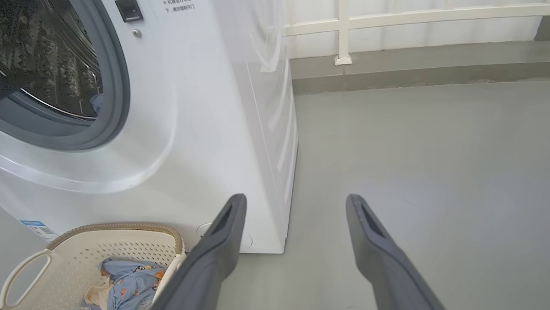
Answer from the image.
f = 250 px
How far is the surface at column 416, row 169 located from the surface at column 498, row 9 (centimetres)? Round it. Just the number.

74

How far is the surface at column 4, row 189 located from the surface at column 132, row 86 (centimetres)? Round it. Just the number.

39

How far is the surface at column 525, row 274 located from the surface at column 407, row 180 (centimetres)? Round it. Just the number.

27

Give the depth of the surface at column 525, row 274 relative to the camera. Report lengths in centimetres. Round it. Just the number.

39

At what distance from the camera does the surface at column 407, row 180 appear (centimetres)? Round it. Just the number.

60

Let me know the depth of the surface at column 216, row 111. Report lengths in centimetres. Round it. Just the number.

29

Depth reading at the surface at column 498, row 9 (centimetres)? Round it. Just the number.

84

